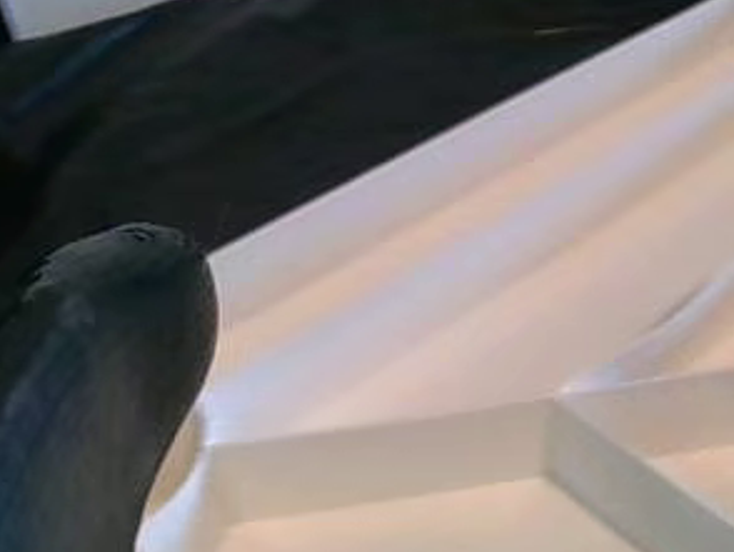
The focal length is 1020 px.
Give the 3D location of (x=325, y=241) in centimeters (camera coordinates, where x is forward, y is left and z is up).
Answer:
(32.3, 1.3, 1.1)

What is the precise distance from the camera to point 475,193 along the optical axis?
1.130ft

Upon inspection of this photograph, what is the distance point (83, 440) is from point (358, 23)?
0.448m

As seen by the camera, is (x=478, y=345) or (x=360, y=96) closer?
(x=478, y=345)

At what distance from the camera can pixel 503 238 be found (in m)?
0.322

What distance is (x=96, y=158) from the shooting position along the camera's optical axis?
42.0cm

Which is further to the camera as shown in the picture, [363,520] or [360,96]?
[360,96]

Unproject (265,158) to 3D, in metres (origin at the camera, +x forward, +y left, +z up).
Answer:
(0.405, 0.040, 0.047)

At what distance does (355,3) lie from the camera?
0.520 meters

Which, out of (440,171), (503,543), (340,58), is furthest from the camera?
(340,58)

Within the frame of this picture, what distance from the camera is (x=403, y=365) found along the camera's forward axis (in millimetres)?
286

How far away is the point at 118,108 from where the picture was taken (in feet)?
1.490

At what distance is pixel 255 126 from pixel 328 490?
0.208 m

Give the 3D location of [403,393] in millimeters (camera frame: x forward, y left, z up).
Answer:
(276, -10, -31)

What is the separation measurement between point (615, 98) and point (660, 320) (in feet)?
0.376

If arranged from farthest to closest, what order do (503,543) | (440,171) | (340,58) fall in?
1. (340,58)
2. (440,171)
3. (503,543)

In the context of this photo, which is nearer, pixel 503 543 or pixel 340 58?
pixel 503 543

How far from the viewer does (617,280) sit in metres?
0.307

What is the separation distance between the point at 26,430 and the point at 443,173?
28.3 cm

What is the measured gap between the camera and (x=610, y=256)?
31.8 cm

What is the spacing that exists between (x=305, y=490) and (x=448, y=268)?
88mm

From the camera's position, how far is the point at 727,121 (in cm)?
36.4

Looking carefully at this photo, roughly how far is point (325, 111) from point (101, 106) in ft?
0.339
